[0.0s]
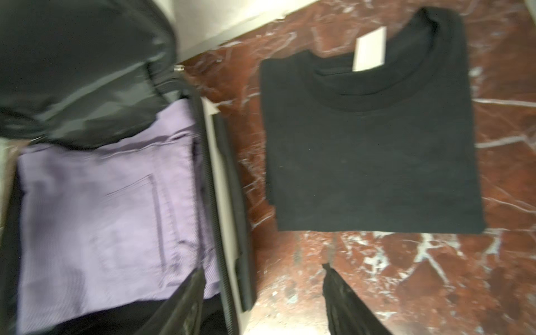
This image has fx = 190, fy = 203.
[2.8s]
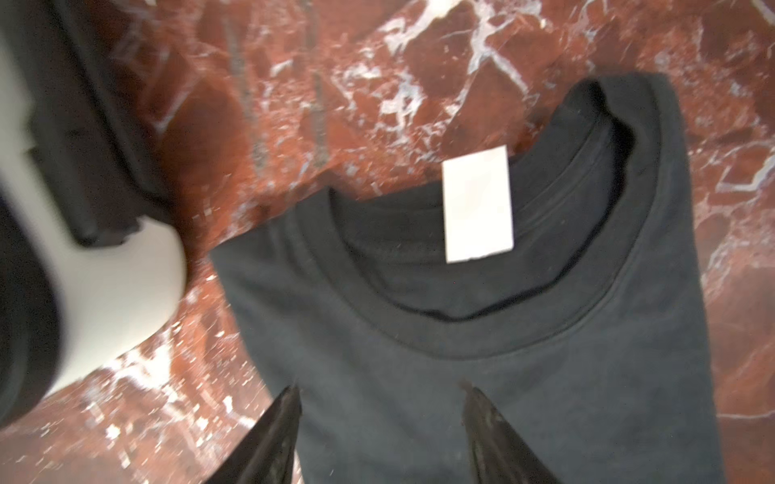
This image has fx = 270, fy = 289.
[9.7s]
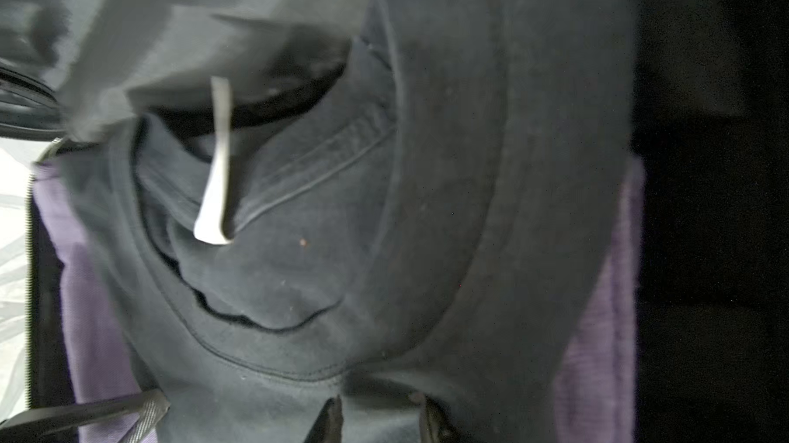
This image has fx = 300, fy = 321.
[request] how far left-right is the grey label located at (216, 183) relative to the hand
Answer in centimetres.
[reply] For the grey label located at (216, 183): 5.7cm to the left.
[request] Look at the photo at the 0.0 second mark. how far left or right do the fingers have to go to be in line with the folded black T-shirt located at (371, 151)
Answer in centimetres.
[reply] Approximately 13.6cm to the right.
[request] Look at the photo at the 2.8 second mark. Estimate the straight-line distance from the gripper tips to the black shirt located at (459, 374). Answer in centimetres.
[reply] 7.8cm away.
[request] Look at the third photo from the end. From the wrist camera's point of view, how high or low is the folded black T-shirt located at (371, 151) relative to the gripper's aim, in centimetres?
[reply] About 0.3cm up.
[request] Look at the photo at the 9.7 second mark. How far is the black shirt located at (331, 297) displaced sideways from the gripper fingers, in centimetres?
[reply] Around 1.3cm to the left.
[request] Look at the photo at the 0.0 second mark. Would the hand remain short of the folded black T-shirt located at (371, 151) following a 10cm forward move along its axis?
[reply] Yes
